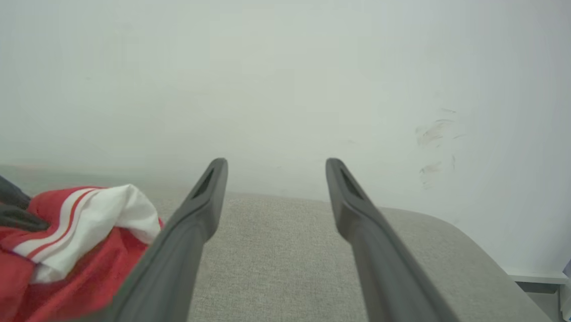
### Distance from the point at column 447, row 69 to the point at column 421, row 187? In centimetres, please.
about 28.6 cm

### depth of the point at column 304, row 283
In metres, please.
about 0.276 m

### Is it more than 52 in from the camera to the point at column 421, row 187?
no

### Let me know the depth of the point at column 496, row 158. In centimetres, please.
about 60.2 cm

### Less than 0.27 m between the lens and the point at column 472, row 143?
no

